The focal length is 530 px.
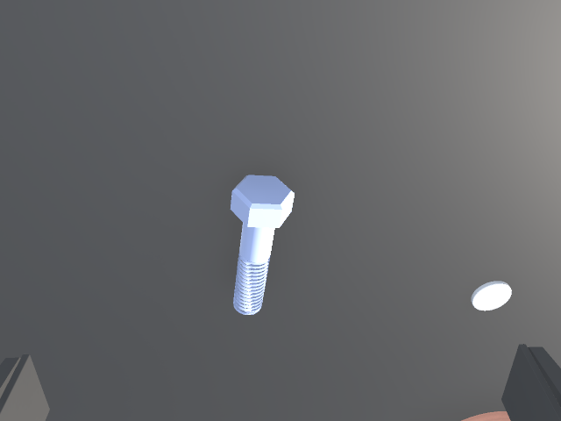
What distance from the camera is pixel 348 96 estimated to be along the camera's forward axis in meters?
0.17

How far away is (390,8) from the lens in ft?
0.52

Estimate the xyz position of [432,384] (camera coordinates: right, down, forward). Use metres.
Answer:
(0.082, 0.094, 0.287)

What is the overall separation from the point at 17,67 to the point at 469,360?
24.4cm

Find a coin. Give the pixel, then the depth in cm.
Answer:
(491, 296), 24.2 cm

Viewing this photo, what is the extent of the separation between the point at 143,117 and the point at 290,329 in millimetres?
122

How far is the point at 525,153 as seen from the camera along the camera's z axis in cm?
19.6

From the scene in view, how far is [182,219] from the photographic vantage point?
0.648 ft

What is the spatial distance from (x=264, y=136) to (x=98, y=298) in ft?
0.33

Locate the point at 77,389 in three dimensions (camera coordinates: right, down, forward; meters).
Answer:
(-0.097, 0.086, 0.255)

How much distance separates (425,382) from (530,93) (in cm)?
16.8

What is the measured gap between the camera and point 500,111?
0.602ft

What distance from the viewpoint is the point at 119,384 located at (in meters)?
0.26

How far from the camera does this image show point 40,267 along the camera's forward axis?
0.20m

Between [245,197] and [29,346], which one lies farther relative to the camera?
[29,346]

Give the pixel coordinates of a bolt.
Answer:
[259,219]

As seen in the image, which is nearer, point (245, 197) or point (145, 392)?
point (245, 197)

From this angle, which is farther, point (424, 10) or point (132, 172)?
point (132, 172)

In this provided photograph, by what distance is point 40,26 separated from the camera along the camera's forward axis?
0.15 metres
